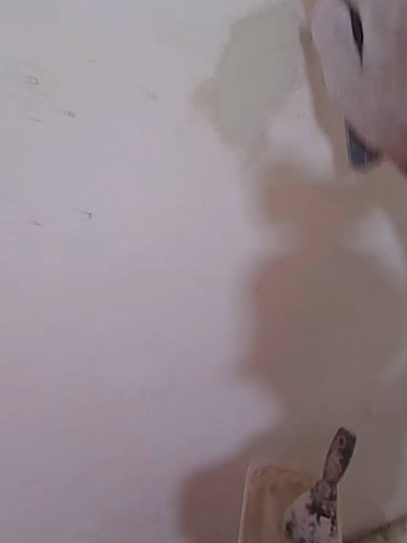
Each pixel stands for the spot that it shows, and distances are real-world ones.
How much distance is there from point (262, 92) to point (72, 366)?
3.055ft

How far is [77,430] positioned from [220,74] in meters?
1.048

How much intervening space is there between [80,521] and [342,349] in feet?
3.151

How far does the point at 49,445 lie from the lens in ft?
3.456

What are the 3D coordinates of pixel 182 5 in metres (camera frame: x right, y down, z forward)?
(-0.015, -0.186, 0.252)

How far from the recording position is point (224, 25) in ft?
0.871

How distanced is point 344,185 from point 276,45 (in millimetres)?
163

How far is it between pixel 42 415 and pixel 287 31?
1101 mm

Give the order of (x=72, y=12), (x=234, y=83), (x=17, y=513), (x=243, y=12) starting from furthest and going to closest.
(x=17, y=513), (x=234, y=83), (x=243, y=12), (x=72, y=12)

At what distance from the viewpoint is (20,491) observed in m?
1.026

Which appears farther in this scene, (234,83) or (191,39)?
(234,83)

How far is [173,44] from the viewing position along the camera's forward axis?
266 mm

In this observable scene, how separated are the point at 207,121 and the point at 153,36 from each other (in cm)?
7.5

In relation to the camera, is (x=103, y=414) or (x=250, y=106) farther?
(x=103, y=414)

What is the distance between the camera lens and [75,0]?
23.3 cm

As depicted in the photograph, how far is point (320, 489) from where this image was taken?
569 mm

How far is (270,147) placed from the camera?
33.7 centimetres

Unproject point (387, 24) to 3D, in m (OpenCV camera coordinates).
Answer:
(0.099, -0.132, 0.194)

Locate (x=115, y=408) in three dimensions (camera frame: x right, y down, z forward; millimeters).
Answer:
(-251, 387, 1064)

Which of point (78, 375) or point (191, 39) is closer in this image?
point (191, 39)

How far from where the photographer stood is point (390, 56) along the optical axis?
0.660 ft

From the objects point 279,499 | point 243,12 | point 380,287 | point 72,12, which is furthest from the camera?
point 279,499

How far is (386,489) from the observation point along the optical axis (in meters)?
1.135
